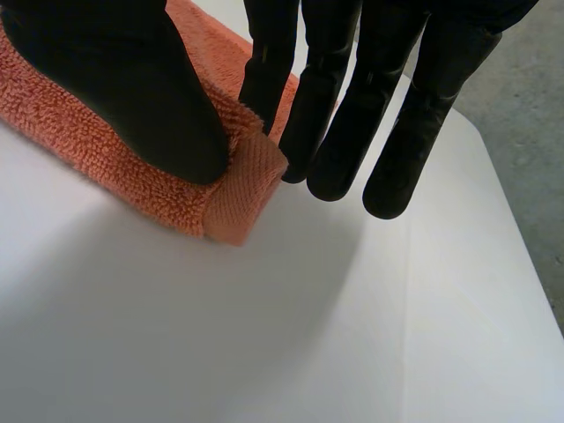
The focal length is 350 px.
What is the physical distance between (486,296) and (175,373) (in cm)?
18.6

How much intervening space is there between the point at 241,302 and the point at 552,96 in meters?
0.582

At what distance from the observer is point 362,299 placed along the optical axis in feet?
0.496

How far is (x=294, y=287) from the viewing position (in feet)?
0.445

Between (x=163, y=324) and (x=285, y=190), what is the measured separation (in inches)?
3.31

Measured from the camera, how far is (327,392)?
0.118 meters

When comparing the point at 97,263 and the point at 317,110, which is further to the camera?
the point at 317,110

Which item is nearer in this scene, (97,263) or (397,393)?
(97,263)

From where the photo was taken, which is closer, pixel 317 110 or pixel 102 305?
pixel 102 305

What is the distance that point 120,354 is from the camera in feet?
0.306

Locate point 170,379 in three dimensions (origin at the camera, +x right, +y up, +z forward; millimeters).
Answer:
(-30, -47, 96)

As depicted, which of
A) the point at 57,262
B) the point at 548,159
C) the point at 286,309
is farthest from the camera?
the point at 548,159

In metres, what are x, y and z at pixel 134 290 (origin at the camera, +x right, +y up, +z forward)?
(-0.043, -0.025, 0.104)

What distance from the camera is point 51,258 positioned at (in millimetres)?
97

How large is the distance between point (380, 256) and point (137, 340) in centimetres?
11.9

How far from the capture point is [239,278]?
125 mm

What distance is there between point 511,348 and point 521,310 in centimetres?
3.9

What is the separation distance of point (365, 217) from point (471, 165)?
24.6 centimetres

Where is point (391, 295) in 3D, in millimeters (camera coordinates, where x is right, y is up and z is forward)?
(53, -41, 162)

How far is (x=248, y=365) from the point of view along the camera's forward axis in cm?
10.9

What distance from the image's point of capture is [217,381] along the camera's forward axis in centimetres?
10.2

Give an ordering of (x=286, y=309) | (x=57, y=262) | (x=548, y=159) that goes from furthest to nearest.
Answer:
(x=548, y=159)
(x=286, y=309)
(x=57, y=262)

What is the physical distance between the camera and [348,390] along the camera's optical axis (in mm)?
122
